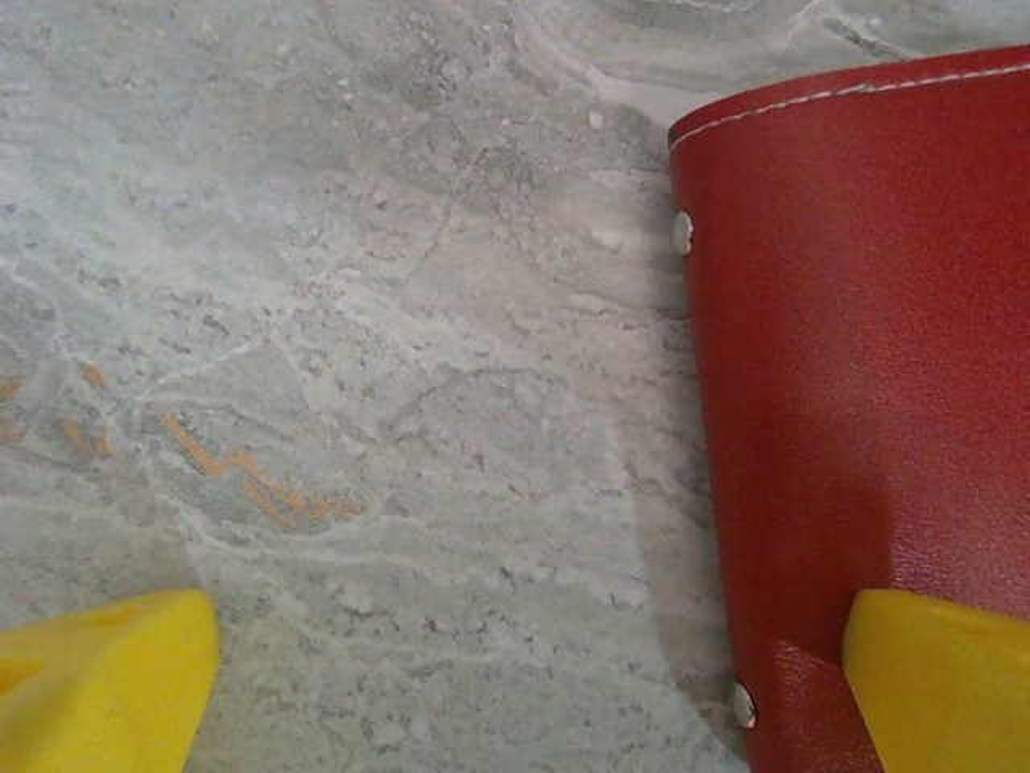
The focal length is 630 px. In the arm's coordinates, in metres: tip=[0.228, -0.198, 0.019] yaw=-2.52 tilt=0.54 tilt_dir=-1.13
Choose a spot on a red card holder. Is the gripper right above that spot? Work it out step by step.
Red card holder: at (856, 200)
Spot straight below the gripper: (527, 613)
Offset right in the image ~ 0.043 m
Offset up in the image ~ 0.059 m
Image right, in the arm's axes = (cos(yaw), sin(yaw)) = (cos(-2.52), sin(-2.52)) = (-0.813, -0.582)
Image up, in the arm's axes = (-sin(yaw), cos(yaw)) = (0.582, -0.813)
Move = offset right * image right + offset up * image up = 0.043 * (-0.813, -0.582) + 0.059 * (0.582, -0.813) = (-0.001, -0.073) m
Target = tip + move = (0.228, -0.198) + (-0.001, -0.073) = (0.227, -0.271) m
Distance to move = sqrt((-0.001)**2 + (-0.073)**2) = 0.073 m
Lined up (within 0.02 m)? 0.073 >= 0.02, so no
